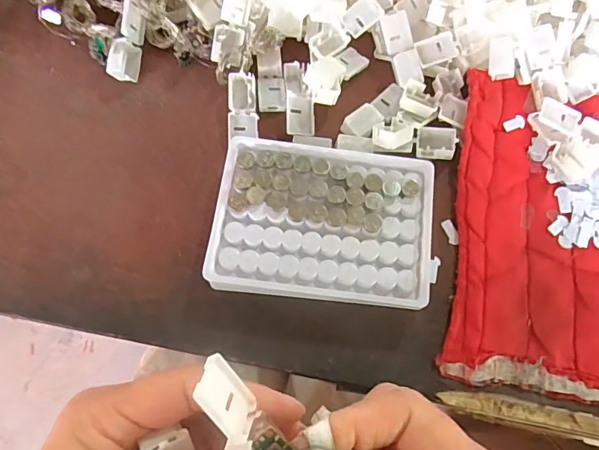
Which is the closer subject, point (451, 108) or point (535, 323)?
point (535, 323)

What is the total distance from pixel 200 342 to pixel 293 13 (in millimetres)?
231

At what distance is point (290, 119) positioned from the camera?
32.7 centimetres

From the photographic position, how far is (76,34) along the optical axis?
35.5 centimetres

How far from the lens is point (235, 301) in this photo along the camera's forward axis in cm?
29.6

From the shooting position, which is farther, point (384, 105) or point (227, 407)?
point (384, 105)

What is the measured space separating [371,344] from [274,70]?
0.659ft

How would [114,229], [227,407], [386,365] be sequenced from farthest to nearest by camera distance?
[114,229]
[386,365]
[227,407]

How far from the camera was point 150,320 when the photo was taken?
28.7 cm

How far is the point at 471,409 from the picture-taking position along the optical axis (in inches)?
10.65

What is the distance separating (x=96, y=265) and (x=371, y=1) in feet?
0.85

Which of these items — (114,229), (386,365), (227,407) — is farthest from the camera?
(114,229)

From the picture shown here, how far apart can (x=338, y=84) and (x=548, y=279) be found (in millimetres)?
187

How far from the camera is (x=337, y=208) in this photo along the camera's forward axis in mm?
284

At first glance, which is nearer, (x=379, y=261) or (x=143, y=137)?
(x=379, y=261)

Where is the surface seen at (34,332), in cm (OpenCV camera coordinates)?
(-55.2, 22.3, 101.2)

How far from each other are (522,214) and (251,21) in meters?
0.23

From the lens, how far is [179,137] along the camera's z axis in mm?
331

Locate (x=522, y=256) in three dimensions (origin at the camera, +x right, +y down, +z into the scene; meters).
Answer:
(0.142, 0.020, 0.295)

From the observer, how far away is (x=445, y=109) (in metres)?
0.33

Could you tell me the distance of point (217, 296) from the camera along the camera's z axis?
294mm

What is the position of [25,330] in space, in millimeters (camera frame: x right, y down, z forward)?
(-566, 219, 1007)

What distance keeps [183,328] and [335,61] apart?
203 millimetres
